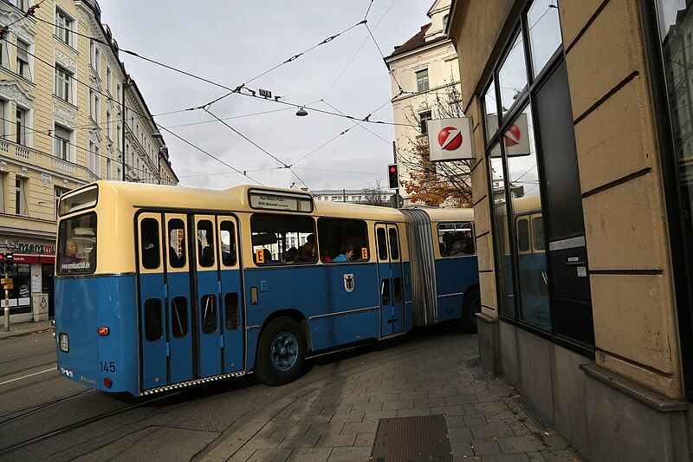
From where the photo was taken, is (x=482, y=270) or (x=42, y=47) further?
(x=42, y=47)

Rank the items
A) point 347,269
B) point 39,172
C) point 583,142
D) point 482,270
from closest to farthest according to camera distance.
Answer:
point 583,142
point 482,270
point 347,269
point 39,172

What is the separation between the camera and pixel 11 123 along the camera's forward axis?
69.9 feet

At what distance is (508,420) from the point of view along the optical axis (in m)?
4.85

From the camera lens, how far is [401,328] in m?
10.0

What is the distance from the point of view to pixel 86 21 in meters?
27.4

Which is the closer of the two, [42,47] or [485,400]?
[485,400]

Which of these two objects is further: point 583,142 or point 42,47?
point 42,47

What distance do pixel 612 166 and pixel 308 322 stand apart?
580cm

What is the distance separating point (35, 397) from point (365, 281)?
5666 millimetres

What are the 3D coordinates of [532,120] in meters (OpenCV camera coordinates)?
(1.91, -1.14, 4.89)

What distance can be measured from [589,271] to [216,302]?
488 centimetres

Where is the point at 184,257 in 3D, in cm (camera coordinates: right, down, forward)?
(-222, 36, 651)

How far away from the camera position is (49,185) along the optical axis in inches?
926

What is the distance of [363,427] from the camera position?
5.10 m

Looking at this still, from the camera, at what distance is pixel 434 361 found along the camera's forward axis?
8.20 metres

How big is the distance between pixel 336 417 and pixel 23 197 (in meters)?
22.6

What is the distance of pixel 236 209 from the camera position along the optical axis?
728 centimetres

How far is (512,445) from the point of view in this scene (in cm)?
422

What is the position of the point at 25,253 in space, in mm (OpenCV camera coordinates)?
(-14656, 1029, 21766)

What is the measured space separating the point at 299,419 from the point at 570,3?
4.95 metres

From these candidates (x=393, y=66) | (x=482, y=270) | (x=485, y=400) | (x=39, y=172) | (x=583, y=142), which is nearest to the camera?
(x=583, y=142)

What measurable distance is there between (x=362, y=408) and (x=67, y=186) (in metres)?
24.4
